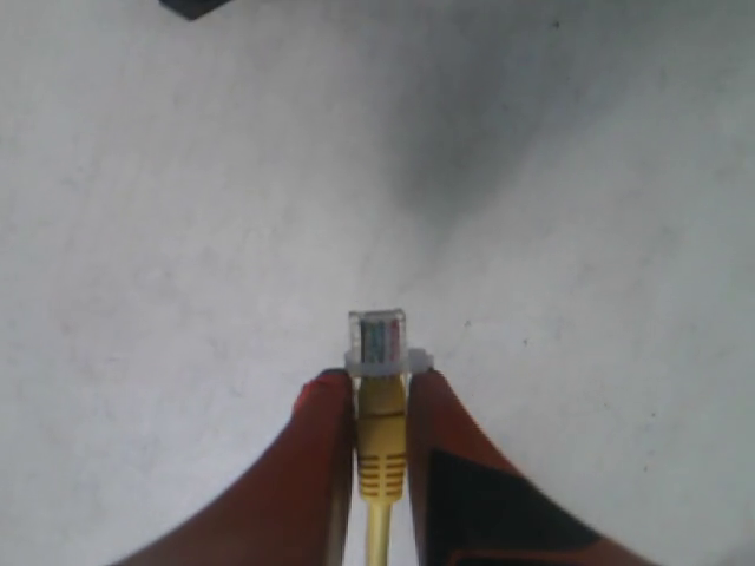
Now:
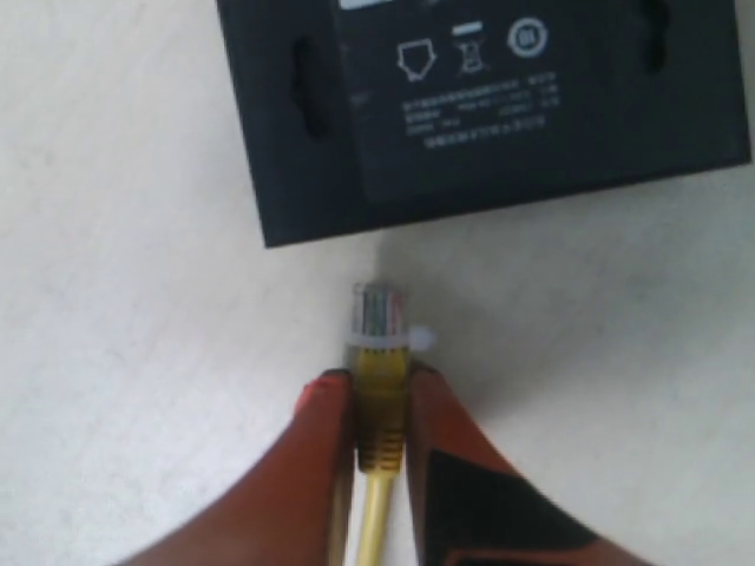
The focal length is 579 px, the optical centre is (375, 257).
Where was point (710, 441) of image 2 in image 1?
[532, 138]
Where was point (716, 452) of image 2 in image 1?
[538, 145]
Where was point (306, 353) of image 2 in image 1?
[220, 149]
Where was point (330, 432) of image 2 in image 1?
on the gripper
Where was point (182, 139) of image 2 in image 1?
out of view
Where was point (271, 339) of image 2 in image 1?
[190, 144]
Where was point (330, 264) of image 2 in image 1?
[220, 71]
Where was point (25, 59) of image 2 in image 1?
out of view
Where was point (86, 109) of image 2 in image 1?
out of view
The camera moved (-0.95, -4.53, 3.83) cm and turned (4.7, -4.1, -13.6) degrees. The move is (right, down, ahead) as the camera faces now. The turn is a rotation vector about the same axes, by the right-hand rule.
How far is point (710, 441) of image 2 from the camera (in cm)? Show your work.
Same point in image 1: (532, 138)
Lens distortion: small
Corrected for the turn = (532, 138) rotated by (-4.7, 4.1, 13.6) degrees = (594, 230)
Parallax in y = 230 - 441 = -211 px
Pixels from centre = 230 - 257 = -27 px
Depth = (focal length · move down - pixels from centre · move ahead) / parallax = (579 · (-4.53) - (-27) · 3.83) / (-211) = (-2622.87 - (-103.41)) / (-211) = -2519.46 / (-211) = 11.9 cm
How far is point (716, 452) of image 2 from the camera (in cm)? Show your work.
Same point in image 1: (538, 145)
Lens distortion: small
Corrected for the turn = (538, 145) rotated by (-4.7, 4.1, 13.6) degrees = (598, 238)
Parallax in y = 238 - 452 = -214 px
Pixels from centre = 238 - 257 = -19 px
Depth = (focal length · move down - pixels from centre · move ahead) / parallax = (579 · (-4.53) - (-19) · 3.83) / (-214) = (-2622.87 - (-72.77)) / (-214) = -2550.1 / (-214) = 11.9 cm
